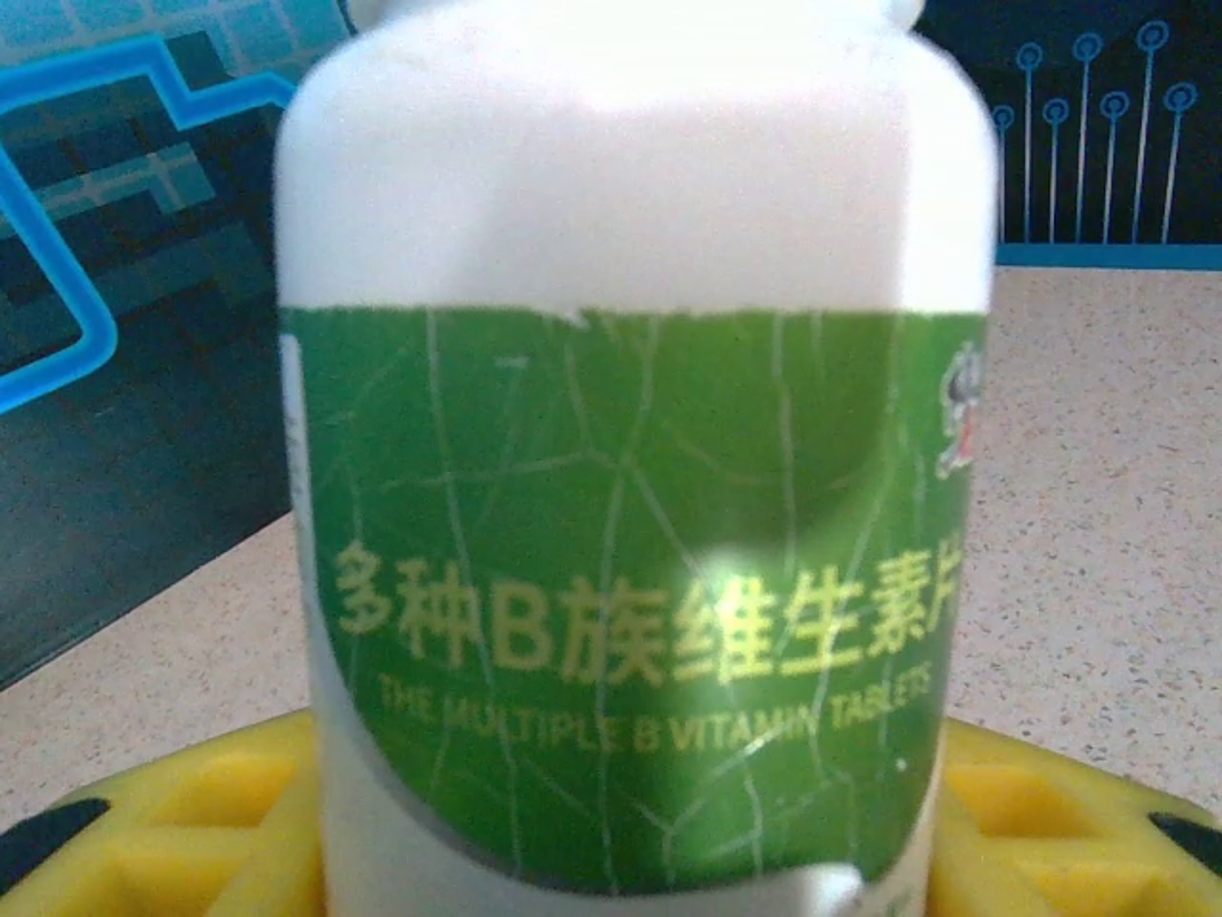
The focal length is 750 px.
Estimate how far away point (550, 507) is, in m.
0.04
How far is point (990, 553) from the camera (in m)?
0.31
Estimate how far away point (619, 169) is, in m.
0.04
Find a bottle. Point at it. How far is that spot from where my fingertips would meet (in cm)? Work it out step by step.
Where the fingertips would meet: pixel (621, 730), depth ≈ 9.3 cm
Bottle: pixel (638, 266), depth ≈ 4.2 cm
Ahead = object depth − fingertip depth = 4.2 − 9.3 = -5.1 cm
Right of the fingertips ≈ 0.0 cm
Down from the fingertips ≈ -4.5 cm
Total distance = √(ahead² + right² + down²) = √((-5.1)² + 0.0² + (-4.5)²) = 6.8 cm
